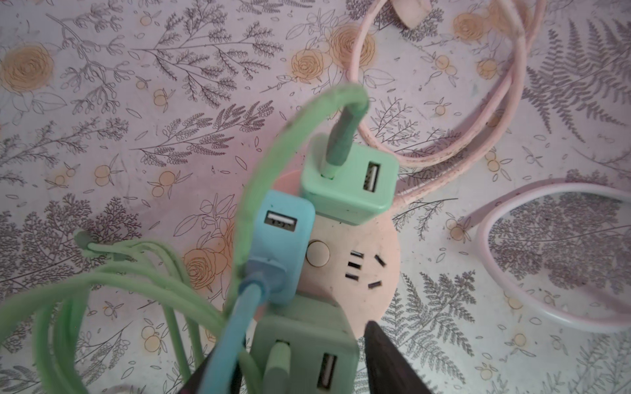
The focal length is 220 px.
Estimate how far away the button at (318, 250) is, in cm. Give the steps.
Actual span: about 1.3 cm
Endpoints: (315, 266), (320, 241)
Span in pixels = sqrt((320 - 315)^2 + (266 - 241)^2) = 25 px
Distance = focal length * actual span / span in pixels = 220 * 1.3 / 25 = 11.4 cm
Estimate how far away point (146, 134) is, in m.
0.168
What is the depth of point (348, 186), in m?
0.093
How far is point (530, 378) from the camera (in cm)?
15.1
